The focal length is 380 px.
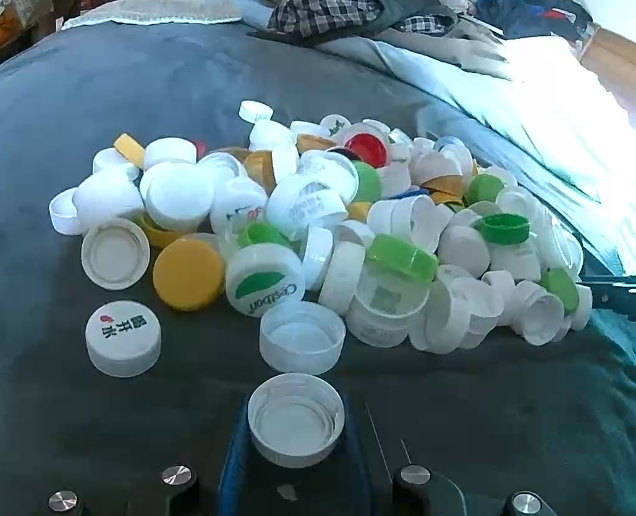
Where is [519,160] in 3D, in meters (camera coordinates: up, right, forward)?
(0.162, 0.317, 0.527)

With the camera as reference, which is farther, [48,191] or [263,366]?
[48,191]

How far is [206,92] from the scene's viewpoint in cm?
35.8

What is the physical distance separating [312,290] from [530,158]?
595 millimetres

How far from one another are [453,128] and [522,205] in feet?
1.109

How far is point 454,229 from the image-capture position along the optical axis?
0.215 meters

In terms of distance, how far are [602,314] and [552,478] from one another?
177 millimetres

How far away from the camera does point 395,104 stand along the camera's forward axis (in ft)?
1.679

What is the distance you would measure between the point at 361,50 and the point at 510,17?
127.5 cm

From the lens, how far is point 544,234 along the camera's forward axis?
207 millimetres

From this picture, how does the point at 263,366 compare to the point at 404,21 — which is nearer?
the point at 263,366

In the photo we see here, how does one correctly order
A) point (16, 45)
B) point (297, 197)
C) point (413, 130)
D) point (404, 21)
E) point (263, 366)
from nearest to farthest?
point (263, 366) → point (297, 197) → point (413, 130) → point (404, 21) → point (16, 45)

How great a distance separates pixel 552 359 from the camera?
0.621ft

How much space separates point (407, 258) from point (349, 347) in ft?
0.145

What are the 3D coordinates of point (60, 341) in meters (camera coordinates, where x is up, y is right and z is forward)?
(-0.031, -0.103, 0.125)

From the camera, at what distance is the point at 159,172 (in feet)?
0.559

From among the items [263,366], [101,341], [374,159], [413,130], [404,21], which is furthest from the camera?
[404,21]

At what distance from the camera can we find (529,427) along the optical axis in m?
0.151

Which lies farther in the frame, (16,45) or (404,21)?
(16,45)

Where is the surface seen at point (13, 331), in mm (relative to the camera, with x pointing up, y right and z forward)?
(-27, -128, 120)

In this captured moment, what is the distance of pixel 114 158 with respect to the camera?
210 millimetres

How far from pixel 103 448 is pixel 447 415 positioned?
0.136 metres

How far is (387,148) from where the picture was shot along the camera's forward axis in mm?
264
